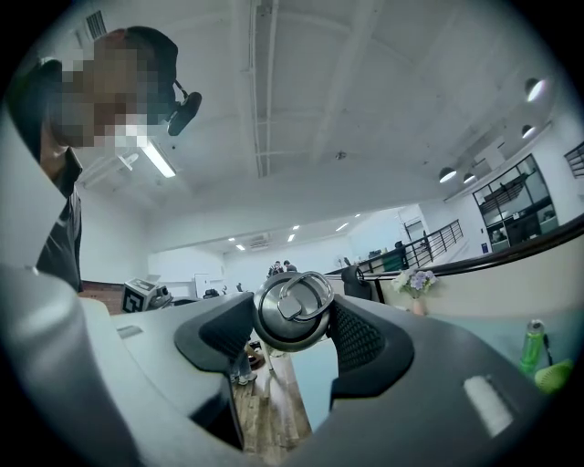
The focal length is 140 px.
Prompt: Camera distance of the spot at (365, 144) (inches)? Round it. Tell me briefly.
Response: Along the camera's viewing axis, the spot at (365, 144) is 106 inches out.

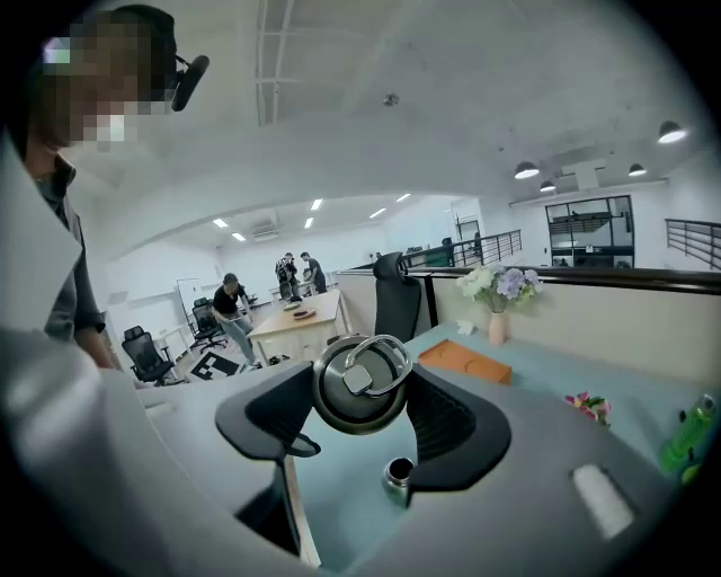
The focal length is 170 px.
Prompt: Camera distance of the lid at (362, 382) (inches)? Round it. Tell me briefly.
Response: Along the camera's viewing axis, the lid at (362, 382) is 4 inches out.

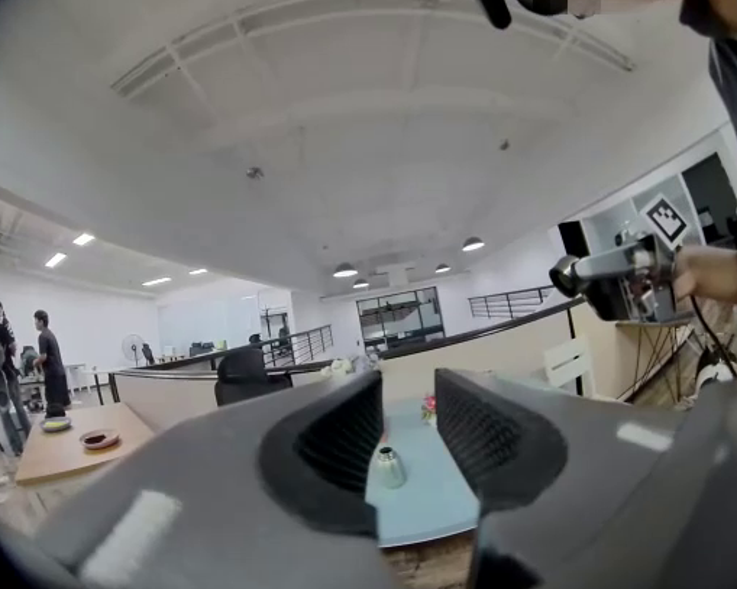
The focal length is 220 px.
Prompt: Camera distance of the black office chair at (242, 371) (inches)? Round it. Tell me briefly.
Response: Along the camera's viewing axis, the black office chair at (242, 371) is 43 inches out.

